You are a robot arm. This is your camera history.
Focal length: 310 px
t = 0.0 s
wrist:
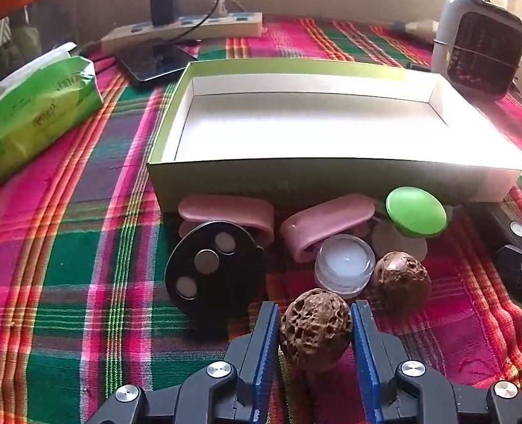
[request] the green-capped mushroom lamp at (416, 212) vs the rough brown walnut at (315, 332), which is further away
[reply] The green-capped mushroom lamp, it's more distant.
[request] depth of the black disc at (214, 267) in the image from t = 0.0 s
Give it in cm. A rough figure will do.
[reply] 12cm from the camera.
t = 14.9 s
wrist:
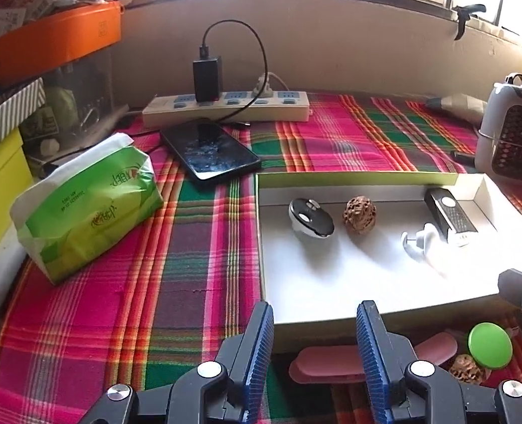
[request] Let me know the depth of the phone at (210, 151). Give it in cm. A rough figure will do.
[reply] Maybe 33cm.
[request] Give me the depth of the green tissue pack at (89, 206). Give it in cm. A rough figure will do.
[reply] Roughly 22cm from the viewpoint.
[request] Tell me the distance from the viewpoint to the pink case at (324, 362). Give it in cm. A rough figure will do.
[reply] 14cm from the camera.
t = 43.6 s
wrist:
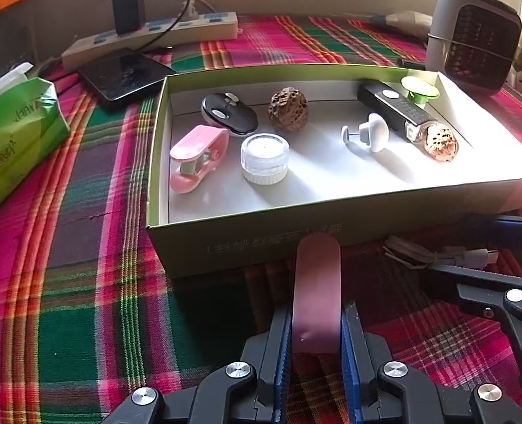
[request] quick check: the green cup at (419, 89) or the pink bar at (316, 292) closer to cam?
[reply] I'd say the pink bar.
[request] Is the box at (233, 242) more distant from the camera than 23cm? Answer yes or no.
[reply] No
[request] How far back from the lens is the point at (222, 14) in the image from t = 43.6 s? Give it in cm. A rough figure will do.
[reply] Estimated at 45cm.
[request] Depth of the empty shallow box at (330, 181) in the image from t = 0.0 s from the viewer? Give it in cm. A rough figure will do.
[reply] I'd estimate 15cm.
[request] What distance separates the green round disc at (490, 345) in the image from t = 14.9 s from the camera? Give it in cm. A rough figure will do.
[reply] Roughly 12cm from the viewpoint.
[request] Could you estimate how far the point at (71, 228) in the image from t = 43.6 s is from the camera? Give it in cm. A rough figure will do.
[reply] About 19cm from the camera.
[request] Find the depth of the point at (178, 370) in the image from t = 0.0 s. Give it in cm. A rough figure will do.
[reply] Depth: 11cm.
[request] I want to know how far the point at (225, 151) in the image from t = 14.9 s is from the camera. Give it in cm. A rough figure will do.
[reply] Roughly 33cm.
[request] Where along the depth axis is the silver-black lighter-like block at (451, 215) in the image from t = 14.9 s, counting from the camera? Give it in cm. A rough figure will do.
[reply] Close to 22cm.
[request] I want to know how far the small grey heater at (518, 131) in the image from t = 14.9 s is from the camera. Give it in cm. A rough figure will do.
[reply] It's 25cm away.
